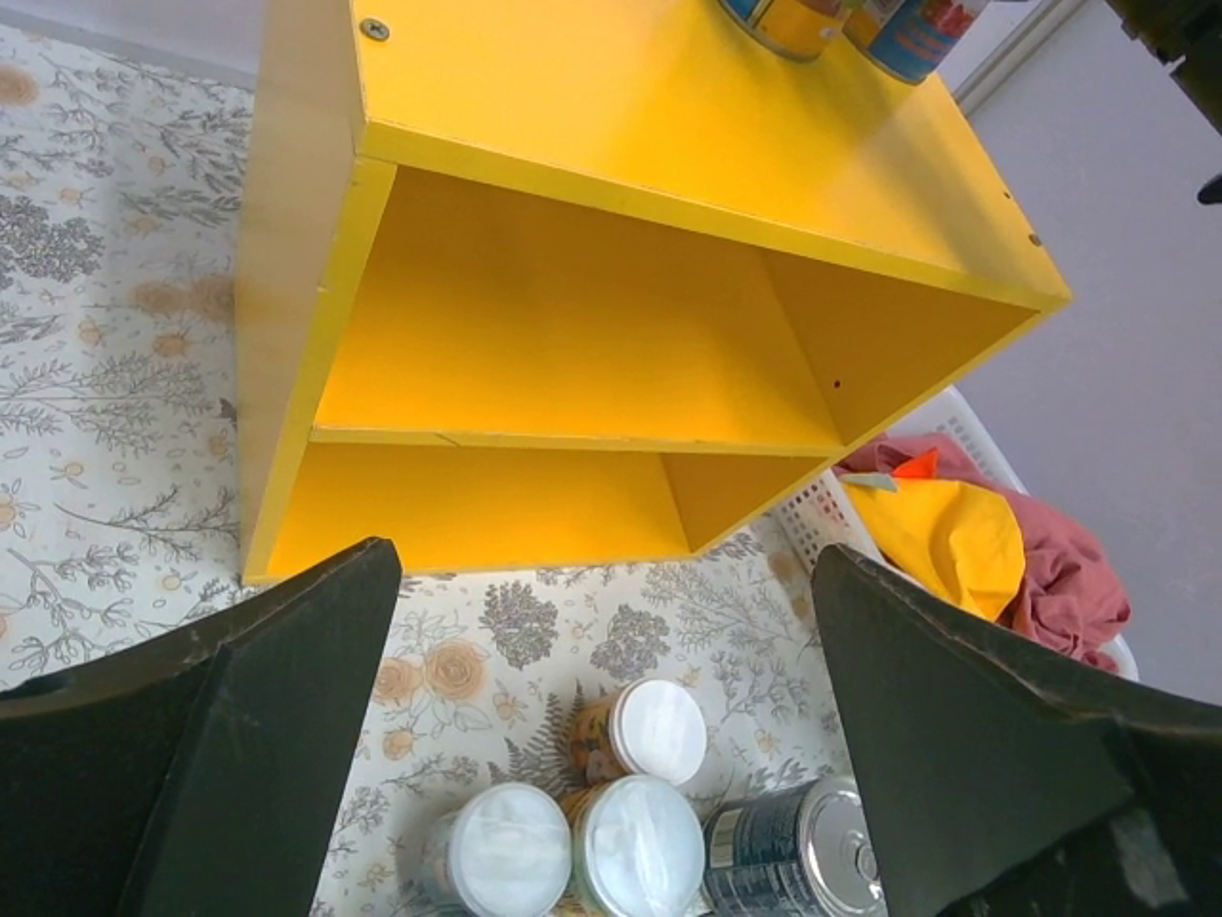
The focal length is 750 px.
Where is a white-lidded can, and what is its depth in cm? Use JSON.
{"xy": [642, 730], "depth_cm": 44.8}
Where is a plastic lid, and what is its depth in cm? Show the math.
Position in the image: (510, 845)
Edge pixels: (451, 850), (569, 850)
Size in the image = 569 − 451 = 118 px
Actual size ≈ 6.4 cm
Depth = focal length × actual size / size in the image = 750 × 6.4 / 118 = 40.7 cm
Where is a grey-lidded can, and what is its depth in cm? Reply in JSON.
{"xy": [791, 851], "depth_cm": 42.6}
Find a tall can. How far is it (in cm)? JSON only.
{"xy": [905, 37], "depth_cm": 37.9}
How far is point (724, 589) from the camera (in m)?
0.628
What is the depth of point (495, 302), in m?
0.391
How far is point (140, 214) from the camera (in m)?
0.531
